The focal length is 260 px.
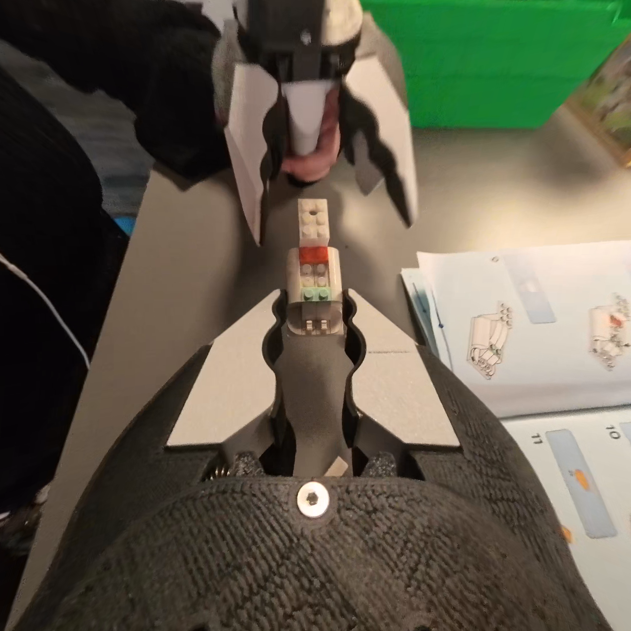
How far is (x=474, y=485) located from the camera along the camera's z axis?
0.183ft

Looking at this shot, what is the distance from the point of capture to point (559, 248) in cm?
20.1

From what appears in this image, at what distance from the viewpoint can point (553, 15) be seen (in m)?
0.216

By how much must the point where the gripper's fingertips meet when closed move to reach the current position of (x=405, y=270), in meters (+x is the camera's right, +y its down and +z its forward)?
(0.076, -0.024, 0.071)

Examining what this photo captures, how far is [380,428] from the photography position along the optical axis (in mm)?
67

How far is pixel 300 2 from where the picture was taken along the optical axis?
0.503 ft

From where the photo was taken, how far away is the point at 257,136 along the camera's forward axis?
0.141 metres

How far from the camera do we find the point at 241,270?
22.0cm

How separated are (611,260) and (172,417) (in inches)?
11.54

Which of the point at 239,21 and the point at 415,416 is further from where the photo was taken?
the point at 239,21

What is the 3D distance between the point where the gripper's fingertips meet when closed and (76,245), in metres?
0.215

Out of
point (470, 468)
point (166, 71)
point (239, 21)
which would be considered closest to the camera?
point (470, 468)

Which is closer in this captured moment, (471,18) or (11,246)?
(11,246)

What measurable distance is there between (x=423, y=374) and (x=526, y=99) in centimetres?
36.9

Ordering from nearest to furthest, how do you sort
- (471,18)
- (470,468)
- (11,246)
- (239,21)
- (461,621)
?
1. (461,621)
2. (470,468)
3. (239,21)
4. (11,246)
5. (471,18)

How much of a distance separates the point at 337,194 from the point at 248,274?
0.399 feet

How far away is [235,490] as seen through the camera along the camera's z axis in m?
0.051

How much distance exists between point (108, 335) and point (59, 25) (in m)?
0.298

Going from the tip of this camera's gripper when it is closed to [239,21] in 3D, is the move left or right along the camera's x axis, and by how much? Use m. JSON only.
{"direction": "left", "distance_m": 0.043}

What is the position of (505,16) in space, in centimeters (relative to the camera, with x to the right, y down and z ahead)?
(15.5, -24.4, 21.6)

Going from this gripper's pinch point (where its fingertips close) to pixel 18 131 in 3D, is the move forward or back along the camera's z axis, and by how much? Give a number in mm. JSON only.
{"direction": "forward", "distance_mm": 31}

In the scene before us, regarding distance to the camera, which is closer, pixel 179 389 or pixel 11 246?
pixel 179 389

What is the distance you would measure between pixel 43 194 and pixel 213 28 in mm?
220

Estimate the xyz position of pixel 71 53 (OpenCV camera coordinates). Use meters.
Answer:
(-0.241, -0.259, 0.262)

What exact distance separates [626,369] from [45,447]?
1.485 feet

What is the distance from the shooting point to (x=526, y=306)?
18.3 centimetres

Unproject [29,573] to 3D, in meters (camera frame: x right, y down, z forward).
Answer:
(-0.149, 0.135, 0.138)
